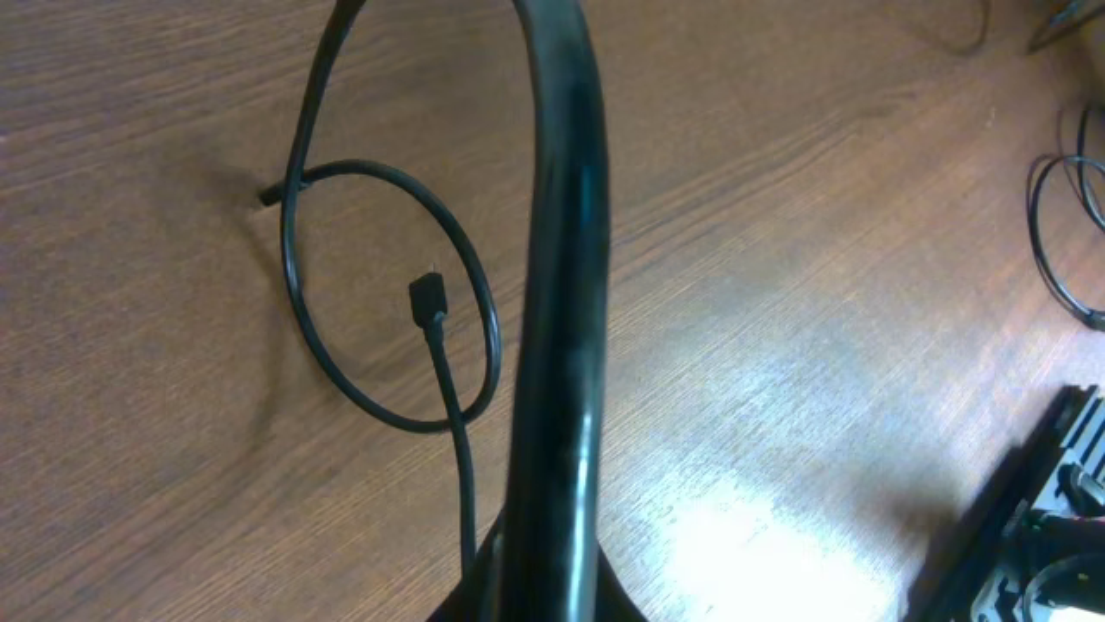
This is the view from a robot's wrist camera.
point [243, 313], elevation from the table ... 0 mm
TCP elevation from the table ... 197 mm
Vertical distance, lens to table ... 288 mm
